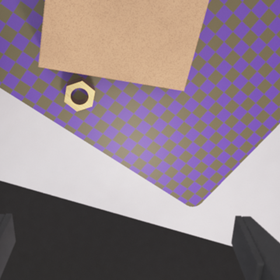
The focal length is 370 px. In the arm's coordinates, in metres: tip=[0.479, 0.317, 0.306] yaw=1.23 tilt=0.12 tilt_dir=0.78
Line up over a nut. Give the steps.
Nut: pixel (77, 102)
Spot straight below the gripper: (98, 62)
Error right in the picture ≈ -0.024 m
Error up in the picture ≈ -0.059 m
Picture right, in the arm's axes = (cos(yaw), sin(yaw)) = (cos(1.23), sin(1.23)) = (0.334, 0.942)
Picture up, in the arm's axes = (-sin(yaw), cos(yaw)) = (-0.942, 0.334)
Move = error right × picture right + error up × picture up = -0.024 × (0.334, 0.942) + (-0.059) × (-0.942, 0.334) = (0.048, -0.042) m
Goal = tip + move = (0.479, 0.317) + (0.048, -0.042) = (0.527, 0.275) m
Length of the move = √(0.048² + (-0.042)²) = 0.064 m
Lined up already (within 0.02 m)? 0.064 ≥ 0.02, so no
